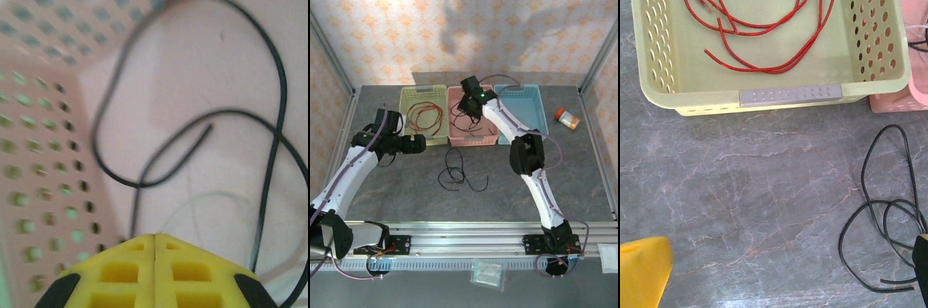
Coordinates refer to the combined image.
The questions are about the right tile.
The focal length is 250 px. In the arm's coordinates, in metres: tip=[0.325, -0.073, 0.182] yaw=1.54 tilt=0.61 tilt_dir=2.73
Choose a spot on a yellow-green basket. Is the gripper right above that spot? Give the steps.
Yellow-green basket: pixel (790, 95)
Where the gripper would land: (750, 207)
Offset right in the image ≈ 0.022 m
Offset up in the image ≈ 0.089 m
Image right, in the arm's axes = (cos(yaw), sin(yaw)) = (cos(1.54), sin(1.54)) = (0.031, 1.000)
Image up, in the arm's axes = (-sin(yaw), cos(yaw)) = (-1.000, 0.031)
Move = offset right × image right + offset up × image up = 0.022 × (0.031, 1.000) + 0.089 × (-1.000, 0.031) = (-0.088, 0.025) m
Target = tip + move = (0.325, -0.073) + (-0.088, 0.025) = (0.237, -0.048) m
Length of the move = √((-0.088)² + 0.025²) = 0.091 m
Lined up (within 0.02 m)? 0.091 ≥ 0.02, so no
